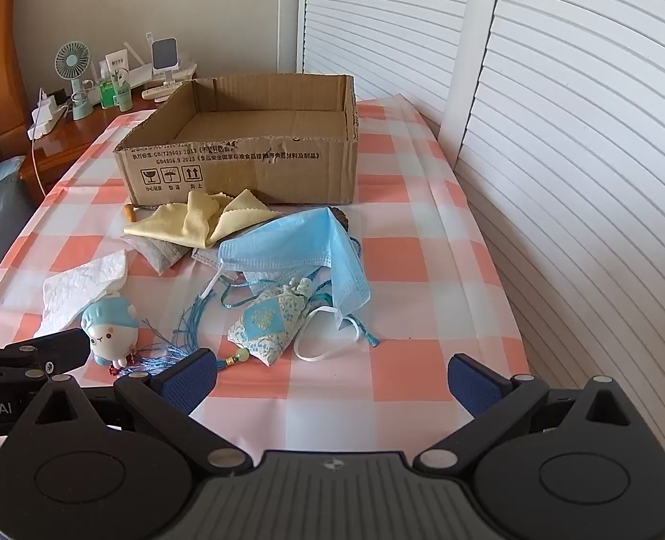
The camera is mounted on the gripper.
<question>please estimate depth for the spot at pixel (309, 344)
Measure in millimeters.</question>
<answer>260 mm</answer>
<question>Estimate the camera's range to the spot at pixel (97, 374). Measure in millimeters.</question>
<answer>229 mm</answer>
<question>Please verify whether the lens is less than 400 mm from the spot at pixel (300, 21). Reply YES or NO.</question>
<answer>NO</answer>
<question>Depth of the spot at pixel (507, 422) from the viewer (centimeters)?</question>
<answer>6.5 cm</answer>
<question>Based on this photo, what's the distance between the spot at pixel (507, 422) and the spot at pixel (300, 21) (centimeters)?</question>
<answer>120.3 cm</answer>
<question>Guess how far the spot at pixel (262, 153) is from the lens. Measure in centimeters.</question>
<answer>32.4 cm</answer>
